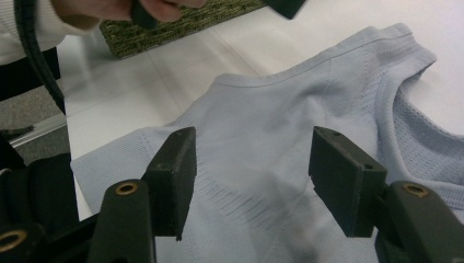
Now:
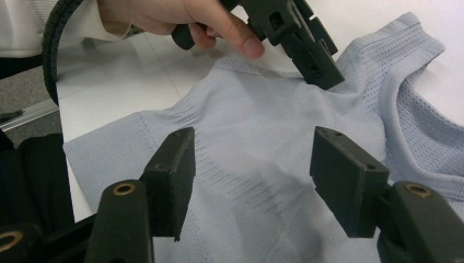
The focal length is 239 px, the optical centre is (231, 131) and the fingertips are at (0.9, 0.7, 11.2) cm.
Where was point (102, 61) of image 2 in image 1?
[106, 80]
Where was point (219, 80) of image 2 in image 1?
[217, 95]
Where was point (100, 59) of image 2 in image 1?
[104, 78]
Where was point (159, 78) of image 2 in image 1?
[160, 95]
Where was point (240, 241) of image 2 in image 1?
[231, 257]
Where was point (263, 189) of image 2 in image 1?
[254, 203]
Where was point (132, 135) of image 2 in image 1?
[136, 151]
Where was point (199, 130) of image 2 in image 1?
[199, 146]
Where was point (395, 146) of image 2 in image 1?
[388, 151]
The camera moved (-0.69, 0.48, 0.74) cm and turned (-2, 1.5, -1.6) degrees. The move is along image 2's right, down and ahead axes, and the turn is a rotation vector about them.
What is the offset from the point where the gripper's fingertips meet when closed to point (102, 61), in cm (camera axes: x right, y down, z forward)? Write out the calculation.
Same point in image 1: (106, 80)
Lens distortion: small
With the camera's turn undone = (106, 80) rotated by (2, -1.5, 1.6) degrees = (98, 67)
Parallax in y = 67 − 61 = 6 px, too small to triangulate
Depth by eye ≈ 26.4 cm
Right of the camera ≈ -14.4 cm
Down from the camera ≈ -7.7 cm
Offset = (right, down, depth) − fingertips = (-14.4, -7.7, 26.4) − (0.9, 0.7, 11.2) = (-15.3, -8.4, 15.2) cm
Would closing now pinch that exact spot? no
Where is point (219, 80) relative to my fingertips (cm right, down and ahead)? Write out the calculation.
Same point in image 1: (217, 95)
Lens distortion: small
With the camera's turn undone = (217, 95) rotated by (2, -1.5, 1.6) degrees = (212, 86)
Parallax in x = 212 − 219 = -7 px, too small to triangulate
Depth by eye ≈ 20.1 cm
Right of the camera = (x − centre x) × depth / focal length = (219 − 231) × 20.1 / 239 = -1.0 cm
Down from the camera = (y − centre y) × depth / focal length = (80 − 131) × 20.1 / 239 = -4.3 cm
Offset = (right, down, depth) − fingertips = (-1.0, -4.3, 20.1) − (0.9, 0.7, 11.2) = (-1.9, -5.0, 8.9) cm
Would closing now pinch that exact spot? no
